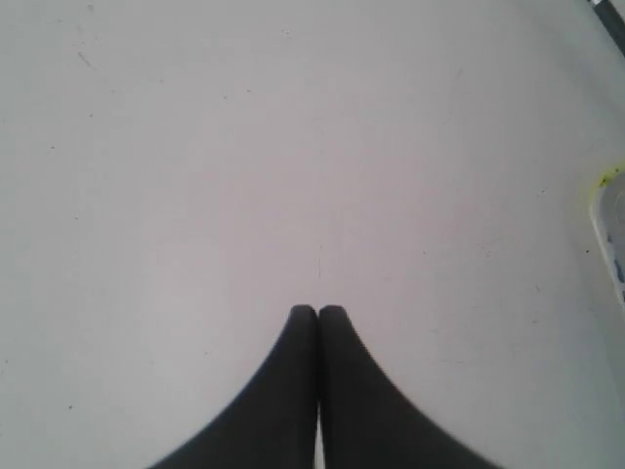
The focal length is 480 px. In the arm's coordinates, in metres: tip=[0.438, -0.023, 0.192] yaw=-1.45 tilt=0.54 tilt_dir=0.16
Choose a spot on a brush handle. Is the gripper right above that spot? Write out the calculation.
Brush handle: pixel (617, 24)
Spot straight below the gripper: (319, 316)
Offset right in the image: about 0.180 m
Offset up in the image: about 0.174 m
Image right, in the arm's axes = (cos(yaw), sin(yaw)) = (cos(-1.45), sin(-1.45)) = (0.121, -0.993)
Image up, in the arm's axes = (-sin(yaw), cos(yaw)) = (0.993, 0.121)
Move = offset right * image right + offset up * image up = 0.180 * (0.121, -0.993) + 0.174 * (0.993, 0.121) = (0.195, -0.158) m
New position = tip + move = (0.438, -0.023) + (0.195, -0.158) = (0.633, -0.181) m
Distance to move = sqrt(0.195^2 + (-0.158)^2) = 0.251 m
Lined up (within 0.02 m)? 0.251 >= 0.02, so no
